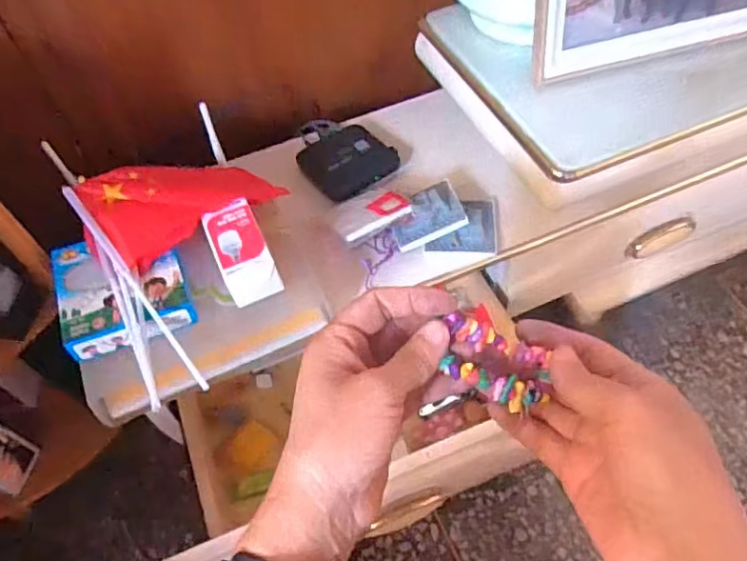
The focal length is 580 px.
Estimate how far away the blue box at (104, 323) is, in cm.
59.6
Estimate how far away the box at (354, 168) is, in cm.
78.5
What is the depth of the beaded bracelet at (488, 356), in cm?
33.1
